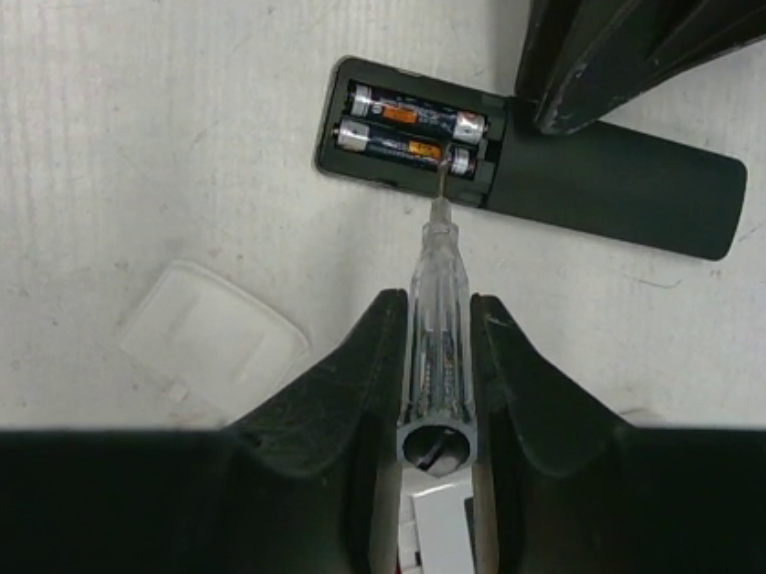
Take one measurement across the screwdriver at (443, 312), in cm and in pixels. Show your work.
Real size ≈ 1.1 cm
Edge pixels: (408, 312), (468, 312)
Apparent size = 468 - 408 = 60 px
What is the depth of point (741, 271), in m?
0.28
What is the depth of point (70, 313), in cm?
21.2
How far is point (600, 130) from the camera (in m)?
0.24
